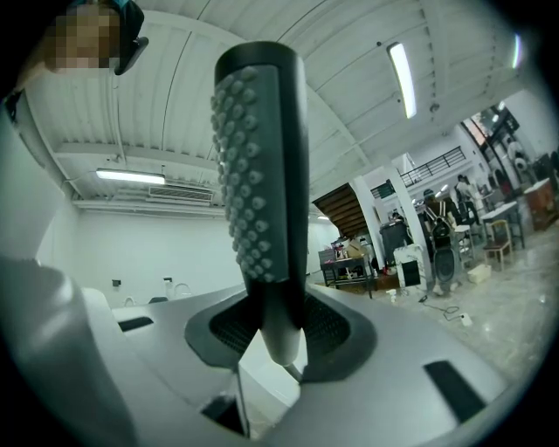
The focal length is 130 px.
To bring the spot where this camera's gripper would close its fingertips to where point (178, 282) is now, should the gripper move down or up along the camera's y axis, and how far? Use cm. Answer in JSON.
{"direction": "down", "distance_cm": 124.3}

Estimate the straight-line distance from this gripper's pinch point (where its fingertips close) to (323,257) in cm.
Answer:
355.9

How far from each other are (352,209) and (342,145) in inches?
91.14

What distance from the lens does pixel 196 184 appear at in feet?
7.499

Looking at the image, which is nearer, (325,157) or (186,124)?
(186,124)

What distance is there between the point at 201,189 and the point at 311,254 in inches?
174.26

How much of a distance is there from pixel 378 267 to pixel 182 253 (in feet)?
14.308

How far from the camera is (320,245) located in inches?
229.32

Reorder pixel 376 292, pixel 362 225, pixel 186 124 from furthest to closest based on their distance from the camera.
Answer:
1. pixel 362 225
2. pixel 376 292
3. pixel 186 124

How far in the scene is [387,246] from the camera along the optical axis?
2.347 metres

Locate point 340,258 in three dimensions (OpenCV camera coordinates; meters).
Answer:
(1.379, 0.898, 2.894)

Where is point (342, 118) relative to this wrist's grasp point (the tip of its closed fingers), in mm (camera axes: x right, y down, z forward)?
(903, -1564, 1434)

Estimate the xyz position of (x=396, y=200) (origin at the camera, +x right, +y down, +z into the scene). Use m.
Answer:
(6.345, -1.143, 5.908)

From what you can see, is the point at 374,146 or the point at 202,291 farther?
the point at 202,291

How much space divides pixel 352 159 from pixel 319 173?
0.807 meters

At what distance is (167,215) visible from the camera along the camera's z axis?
8.063 ft

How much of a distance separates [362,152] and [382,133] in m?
0.527

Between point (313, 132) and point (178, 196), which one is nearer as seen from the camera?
point (313, 132)

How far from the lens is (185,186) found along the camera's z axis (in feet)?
7.066

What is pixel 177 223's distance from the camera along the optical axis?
8.434 ft

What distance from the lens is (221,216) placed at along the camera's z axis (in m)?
3.250

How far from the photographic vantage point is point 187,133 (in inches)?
51.71

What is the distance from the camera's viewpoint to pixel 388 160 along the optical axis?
2.156 m

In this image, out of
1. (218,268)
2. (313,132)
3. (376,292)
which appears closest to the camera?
(313,132)

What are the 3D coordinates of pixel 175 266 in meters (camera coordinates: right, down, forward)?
(-2.255, 0.978, 2.275)

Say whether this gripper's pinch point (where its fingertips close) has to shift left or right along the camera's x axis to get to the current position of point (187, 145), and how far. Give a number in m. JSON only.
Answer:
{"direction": "left", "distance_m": 1.342}

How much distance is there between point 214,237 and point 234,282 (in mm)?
1208
